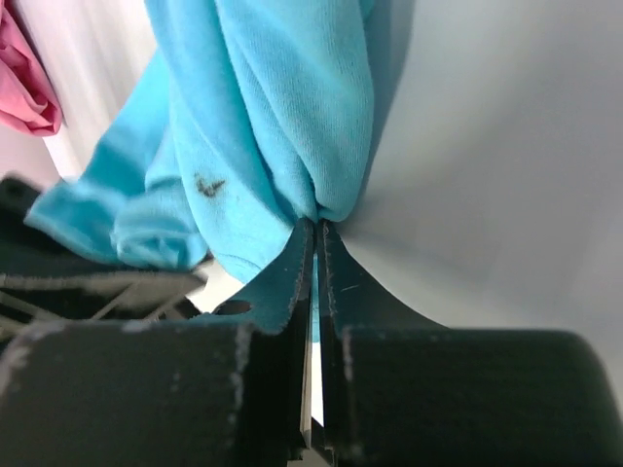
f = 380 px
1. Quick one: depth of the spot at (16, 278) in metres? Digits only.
0.201
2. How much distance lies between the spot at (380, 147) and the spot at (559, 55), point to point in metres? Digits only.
0.053
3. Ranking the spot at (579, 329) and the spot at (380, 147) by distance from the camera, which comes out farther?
spot at (380, 147)
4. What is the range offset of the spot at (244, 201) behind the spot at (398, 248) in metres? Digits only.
0.026
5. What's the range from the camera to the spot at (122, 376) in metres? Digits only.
0.037
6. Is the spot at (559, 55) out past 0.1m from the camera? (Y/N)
N.
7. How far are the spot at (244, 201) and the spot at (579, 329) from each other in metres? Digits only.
0.120
